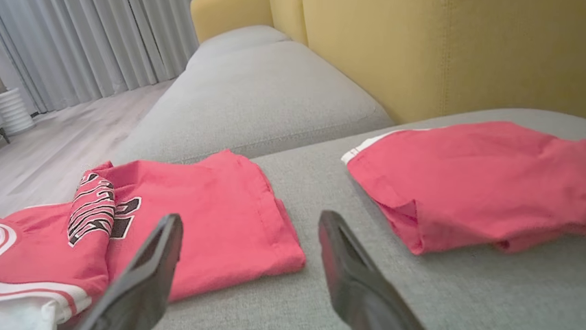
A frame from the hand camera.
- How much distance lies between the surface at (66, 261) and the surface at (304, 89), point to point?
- 571 millimetres
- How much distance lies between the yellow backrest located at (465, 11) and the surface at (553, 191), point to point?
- 406 millimetres
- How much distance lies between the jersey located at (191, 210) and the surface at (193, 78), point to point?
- 856 millimetres
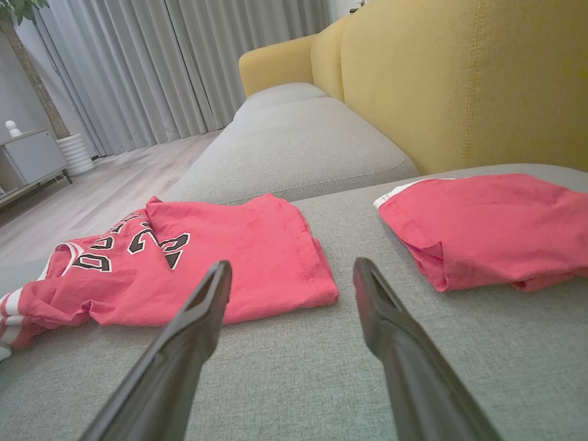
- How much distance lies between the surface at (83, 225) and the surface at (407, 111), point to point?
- 1707 millimetres
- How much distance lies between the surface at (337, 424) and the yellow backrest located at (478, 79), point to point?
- 545 millimetres
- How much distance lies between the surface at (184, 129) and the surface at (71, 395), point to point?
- 3653 millimetres
